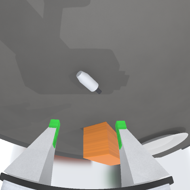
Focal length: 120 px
Which is nearer to us in this shot, the plug at 88,82 or the block at 101,144?
The plug

4.4 cm — is the point at 59,33 closer than that to the camera? (Y/N)
N

Work out how far the plate at 164,142 is from the camera's viewpoint. Roughly is fine.
Roughly 34 cm

